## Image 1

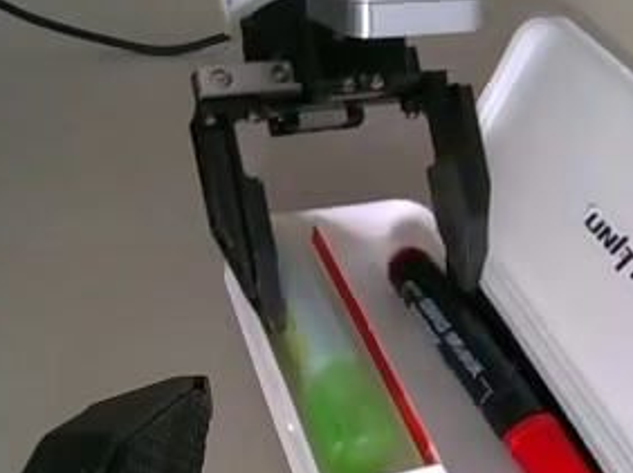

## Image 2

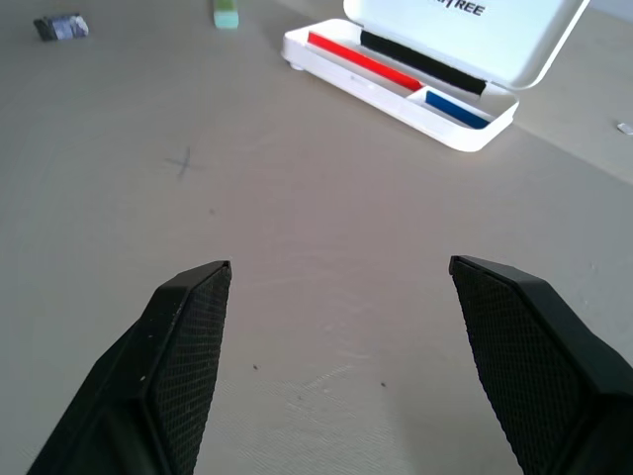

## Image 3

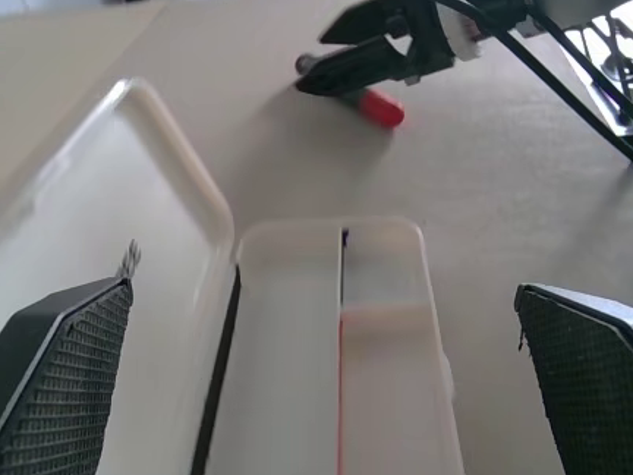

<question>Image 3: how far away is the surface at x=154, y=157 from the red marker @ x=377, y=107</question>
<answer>18.6 cm</answer>
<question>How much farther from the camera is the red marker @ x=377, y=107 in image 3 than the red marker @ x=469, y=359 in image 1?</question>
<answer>9.3 cm</answer>
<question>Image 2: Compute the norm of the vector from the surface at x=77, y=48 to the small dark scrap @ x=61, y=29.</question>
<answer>3.9 cm</answer>
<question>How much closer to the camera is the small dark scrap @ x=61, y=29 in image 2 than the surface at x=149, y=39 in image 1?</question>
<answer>16.6 cm</answer>
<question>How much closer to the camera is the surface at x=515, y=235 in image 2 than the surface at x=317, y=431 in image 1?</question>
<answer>4.4 cm</answer>
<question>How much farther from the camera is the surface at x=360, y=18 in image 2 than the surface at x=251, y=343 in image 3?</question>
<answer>10.8 cm</answer>
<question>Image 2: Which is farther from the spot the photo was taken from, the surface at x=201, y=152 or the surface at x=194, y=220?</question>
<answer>The surface at x=201, y=152</answer>
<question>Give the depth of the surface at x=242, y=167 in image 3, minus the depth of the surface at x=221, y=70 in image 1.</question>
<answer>6.3 cm</answer>
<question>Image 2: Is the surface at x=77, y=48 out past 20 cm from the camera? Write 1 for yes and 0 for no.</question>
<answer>1</answer>
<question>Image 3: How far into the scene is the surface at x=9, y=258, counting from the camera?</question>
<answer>15.4 cm</answer>
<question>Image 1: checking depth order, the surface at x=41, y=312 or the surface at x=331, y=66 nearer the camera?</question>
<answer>The surface at x=331, y=66</answer>
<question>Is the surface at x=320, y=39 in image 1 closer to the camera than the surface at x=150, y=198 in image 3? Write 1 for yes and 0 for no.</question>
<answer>0</answer>
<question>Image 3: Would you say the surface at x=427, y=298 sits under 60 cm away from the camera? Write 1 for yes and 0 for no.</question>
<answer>1</answer>
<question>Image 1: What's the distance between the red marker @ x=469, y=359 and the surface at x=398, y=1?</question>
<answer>12.4 cm</answer>
